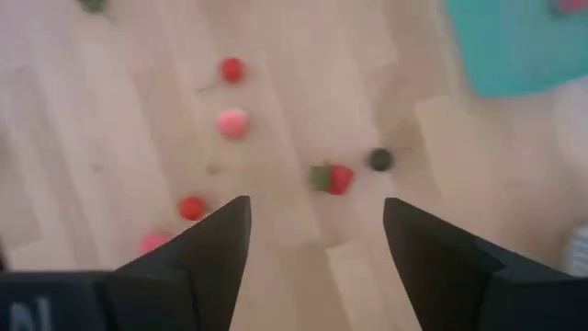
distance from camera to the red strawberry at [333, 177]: 30.2 cm.
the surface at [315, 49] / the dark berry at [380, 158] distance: 13.7 cm.
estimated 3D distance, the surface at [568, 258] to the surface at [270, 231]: 33.2 cm.
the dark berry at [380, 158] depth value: 31.0 cm.
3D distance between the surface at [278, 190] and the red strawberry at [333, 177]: 6.1 cm.
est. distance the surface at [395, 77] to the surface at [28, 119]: 39.6 cm.
